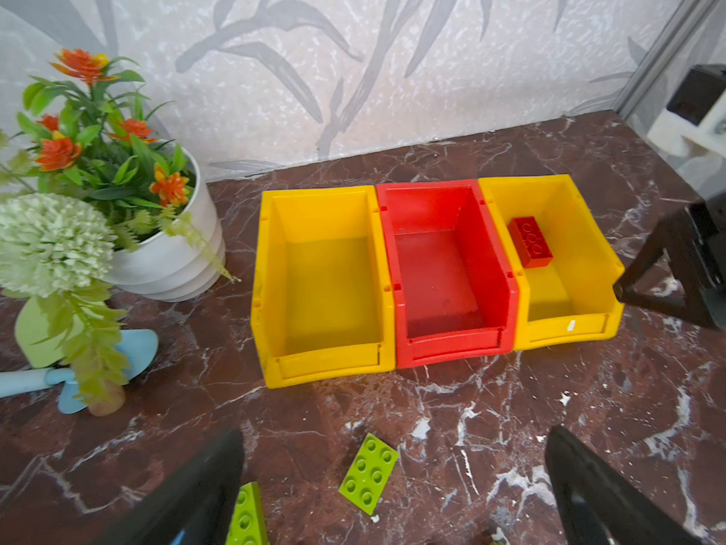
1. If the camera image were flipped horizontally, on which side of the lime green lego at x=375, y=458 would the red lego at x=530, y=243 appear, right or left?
left
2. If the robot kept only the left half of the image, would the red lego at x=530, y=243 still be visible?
no
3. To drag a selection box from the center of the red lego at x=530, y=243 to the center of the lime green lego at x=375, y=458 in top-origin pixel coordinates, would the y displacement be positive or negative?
positive
